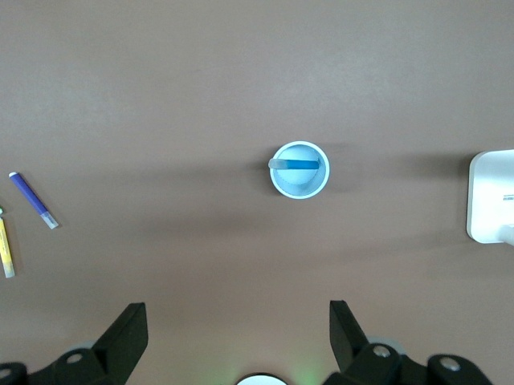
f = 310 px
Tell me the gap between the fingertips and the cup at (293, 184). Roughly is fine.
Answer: 42 cm
